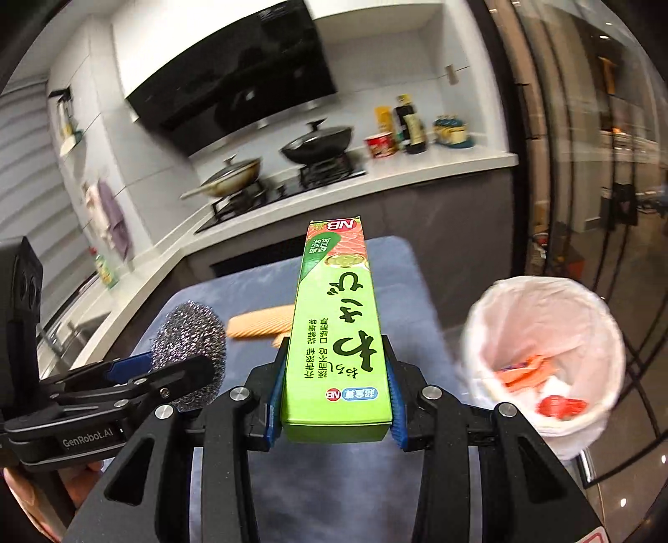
[request] Is the point at 457,269 located more distant from the camera compared to the point at 553,242?
[reply] Yes.
[request] How far into the scene is the point at 159,253, counting from the camera (meters)? Roughly is fine.
[reply] 0.92 m.
[request] Is the distance from the camera to the point at 338,96 greater than the distance to the point at 494,400?
[reply] Yes.
[request] the point at 376,271 further from lens than the point at 388,161
[reply] No.
[request] Straight-line distance, the point at 553,242 to the point at 159,253 (meters)? Roughly is fine.
[reply] 1.51 m.
[request] Give an estimate of the distance between the point at 494,400 and the point at 457,269. (Unit: meters) Roughly is fine.
[reply] 0.81 m.
